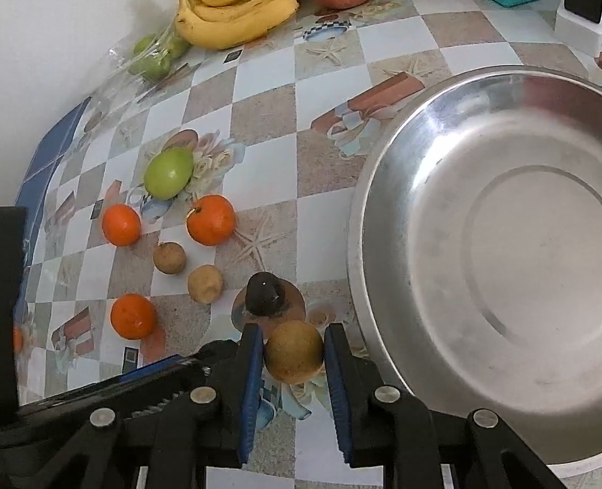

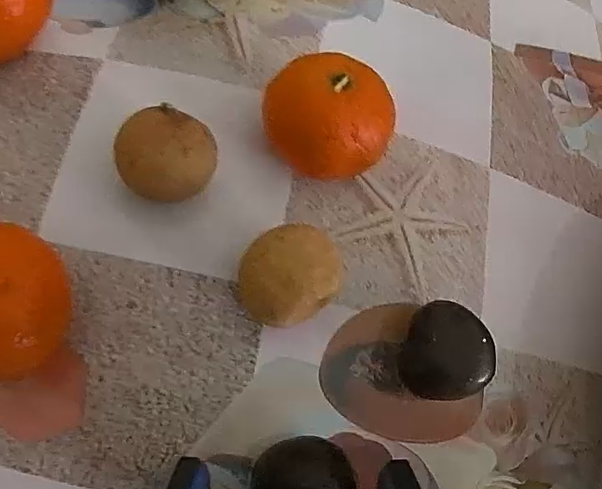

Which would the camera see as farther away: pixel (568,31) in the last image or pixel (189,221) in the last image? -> Pixel (568,31) in the last image.
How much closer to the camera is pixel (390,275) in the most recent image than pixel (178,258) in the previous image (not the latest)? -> 86 mm.
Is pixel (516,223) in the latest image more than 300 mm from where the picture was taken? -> No.
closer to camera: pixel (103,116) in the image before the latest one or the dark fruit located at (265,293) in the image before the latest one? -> The dark fruit located at (265,293) in the image before the latest one.
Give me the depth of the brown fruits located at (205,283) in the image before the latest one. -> 211 mm.
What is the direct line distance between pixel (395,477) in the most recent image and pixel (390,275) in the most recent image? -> 63 mm.
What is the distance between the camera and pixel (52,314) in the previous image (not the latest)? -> 316 mm.
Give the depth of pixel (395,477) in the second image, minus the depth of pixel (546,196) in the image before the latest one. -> -58 mm.
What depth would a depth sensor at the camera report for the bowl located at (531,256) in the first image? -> 155 mm.
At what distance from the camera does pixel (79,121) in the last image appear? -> 140 mm.
